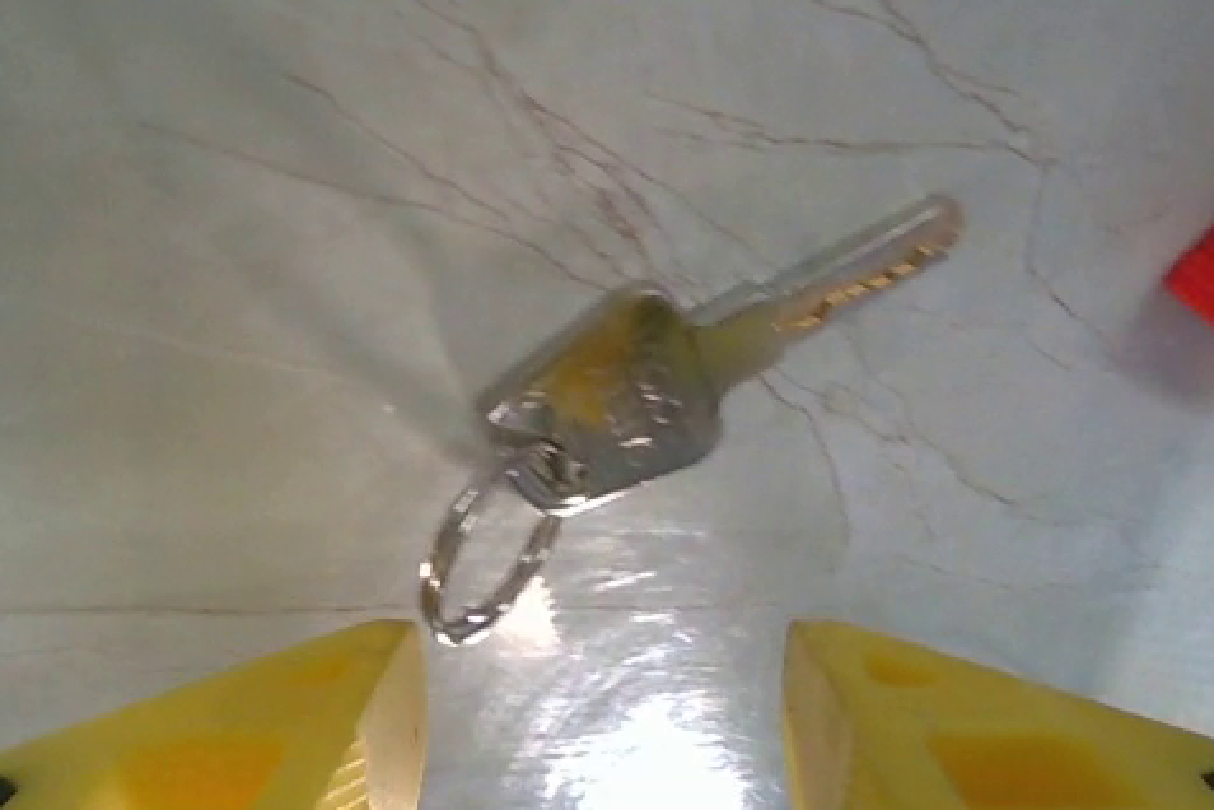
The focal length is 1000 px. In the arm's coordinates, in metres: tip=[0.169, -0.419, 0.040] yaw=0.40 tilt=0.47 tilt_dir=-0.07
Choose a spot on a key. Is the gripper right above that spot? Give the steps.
Key: pixel (662, 383)
Where the gripper would land: (527, 524)
Offset right in the picture ≈ 0.014 m
Offset up in the picture ≈ 0.018 m
Picture right, in the arm's axes = (cos(yaw), sin(yaw)) = (cos(0.40), sin(0.40)) = (0.921, 0.389)
Picture up, in the arm's axes = (-sin(yaw), cos(yaw)) = (-0.389, 0.921)
Move = offset right * picture right + offset up * picture up = 0.014 * (0.921, 0.389) + 0.018 * (-0.389, 0.921) = (0.006, 0.022) m
New position = tip + move = (0.169, -0.419) + (0.006, 0.022) = (0.175, -0.397) m
Distance to move = sqrt(0.006^2 + 0.022^2) = 0.023 m
Lined up (within 0.02 m)? 0.023 >= 0.02, so no
